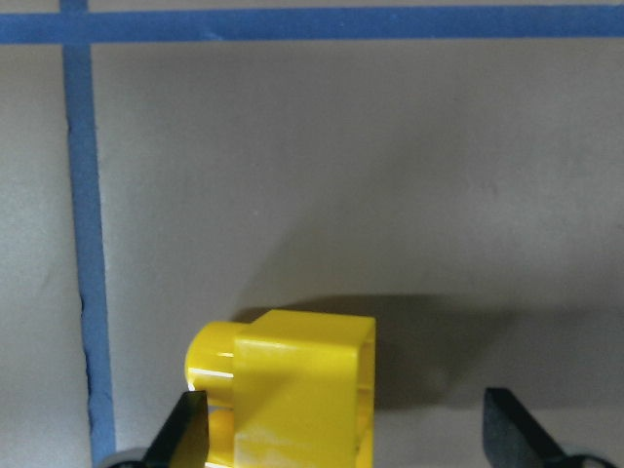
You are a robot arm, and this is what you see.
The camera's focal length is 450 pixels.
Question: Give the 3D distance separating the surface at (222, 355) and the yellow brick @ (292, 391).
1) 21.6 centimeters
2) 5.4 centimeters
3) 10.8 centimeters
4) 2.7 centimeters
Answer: 4) 2.7 centimeters

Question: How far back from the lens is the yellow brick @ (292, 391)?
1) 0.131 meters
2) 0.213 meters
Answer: 1) 0.131 meters

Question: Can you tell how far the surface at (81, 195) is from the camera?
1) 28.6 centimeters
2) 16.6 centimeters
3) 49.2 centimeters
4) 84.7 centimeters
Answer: 2) 16.6 centimeters

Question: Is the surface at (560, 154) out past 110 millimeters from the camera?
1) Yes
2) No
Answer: 1) Yes

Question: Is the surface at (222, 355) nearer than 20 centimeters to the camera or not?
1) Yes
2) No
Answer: 1) Yes

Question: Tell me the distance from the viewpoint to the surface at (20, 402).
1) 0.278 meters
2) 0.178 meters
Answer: 2) 0.178 meters

